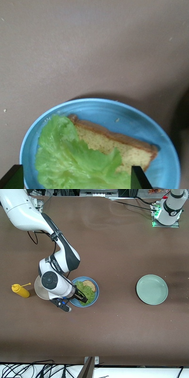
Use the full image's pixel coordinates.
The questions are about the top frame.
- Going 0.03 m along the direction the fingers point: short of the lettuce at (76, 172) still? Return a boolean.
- True
